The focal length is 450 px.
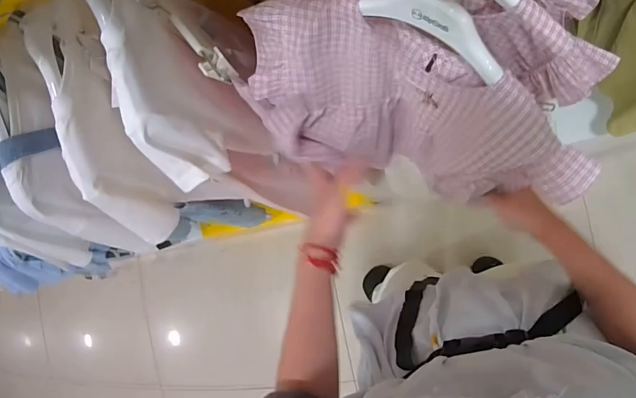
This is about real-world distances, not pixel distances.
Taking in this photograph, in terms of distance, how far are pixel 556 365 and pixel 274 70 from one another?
15.07 inches

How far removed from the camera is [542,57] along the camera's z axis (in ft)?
1.292

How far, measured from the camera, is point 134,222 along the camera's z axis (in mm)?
522

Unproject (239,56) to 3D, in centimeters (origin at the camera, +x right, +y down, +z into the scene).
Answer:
(-11.3, -19.2, 58.2)

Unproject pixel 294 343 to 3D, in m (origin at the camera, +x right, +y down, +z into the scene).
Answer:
(-0.027, 0.143, 0.428)

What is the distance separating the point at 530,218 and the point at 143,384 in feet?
5.475

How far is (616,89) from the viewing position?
67.8 cm

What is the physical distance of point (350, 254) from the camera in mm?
1310

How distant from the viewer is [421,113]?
19.24 inches

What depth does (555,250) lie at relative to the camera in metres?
0.401

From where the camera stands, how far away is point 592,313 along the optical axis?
14.43 inches

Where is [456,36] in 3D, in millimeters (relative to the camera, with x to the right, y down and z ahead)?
(106, -129, 322)

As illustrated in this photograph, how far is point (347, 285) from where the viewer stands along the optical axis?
4.394 ft

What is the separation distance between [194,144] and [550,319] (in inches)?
16.22

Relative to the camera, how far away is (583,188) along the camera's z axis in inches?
13.77
